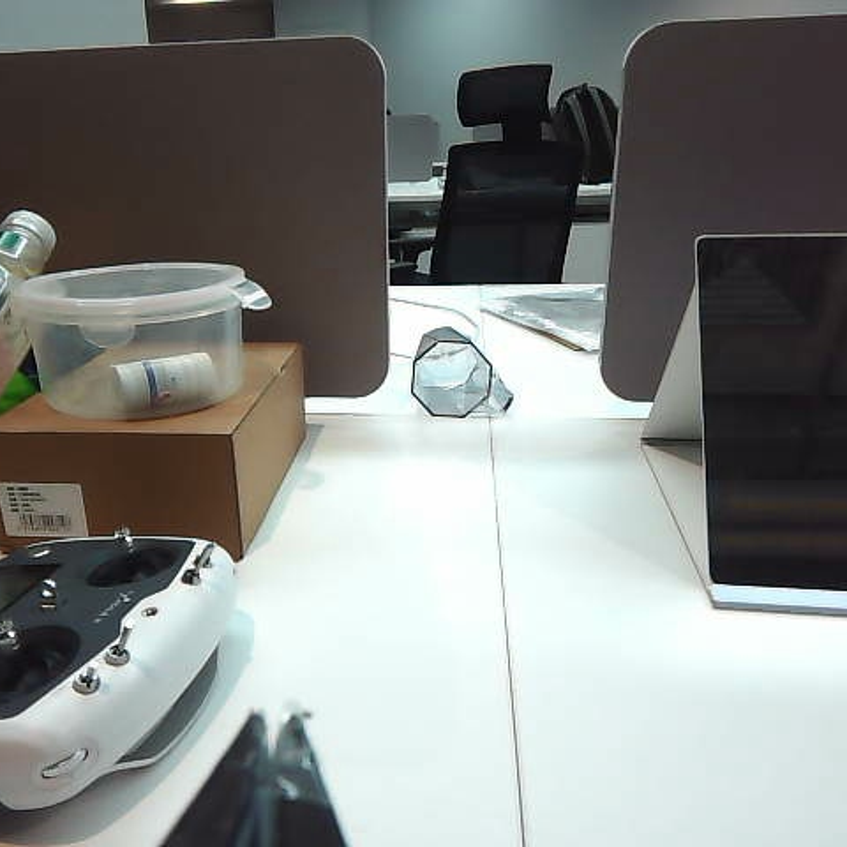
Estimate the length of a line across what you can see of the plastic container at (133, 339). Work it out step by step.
Physical size ≈ 14.2 cm
Edges: (34, 351), (240, 332)
Size in the image = √((240 − 34)² + (351 − 332)²) = 207 px
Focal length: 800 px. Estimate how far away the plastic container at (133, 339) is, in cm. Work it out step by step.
Distance from the camera = focal length × physical size / size in the image = 800 × 14.2 / 207 = 54.9 cm
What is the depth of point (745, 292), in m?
0.521
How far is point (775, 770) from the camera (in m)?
0.347
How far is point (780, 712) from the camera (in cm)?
38.1
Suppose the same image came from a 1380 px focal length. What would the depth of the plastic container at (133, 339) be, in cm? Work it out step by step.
Distance from the camera = focal length × physical size / size in the image = 1380 × 14.2 / 207 = 94.7 cm
